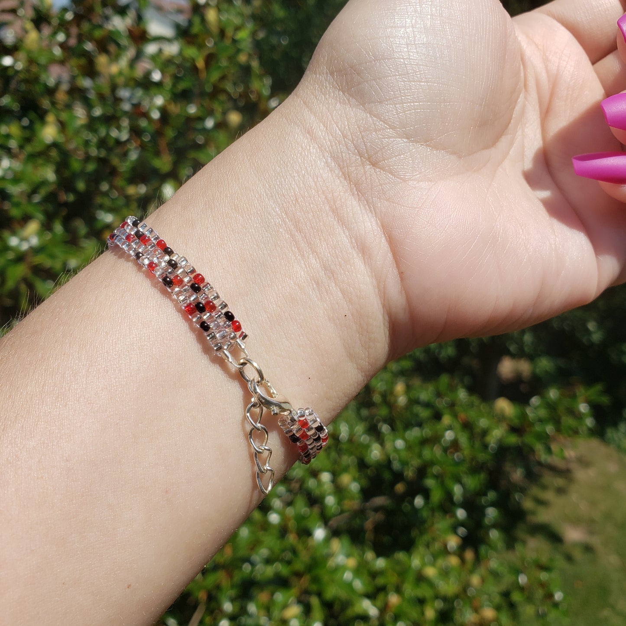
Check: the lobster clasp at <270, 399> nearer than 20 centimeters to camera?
yes
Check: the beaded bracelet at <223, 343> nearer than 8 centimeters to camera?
no
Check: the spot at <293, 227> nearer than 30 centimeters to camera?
yes
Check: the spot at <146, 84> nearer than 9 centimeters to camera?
no
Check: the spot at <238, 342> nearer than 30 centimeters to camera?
yes
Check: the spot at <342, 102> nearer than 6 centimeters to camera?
no
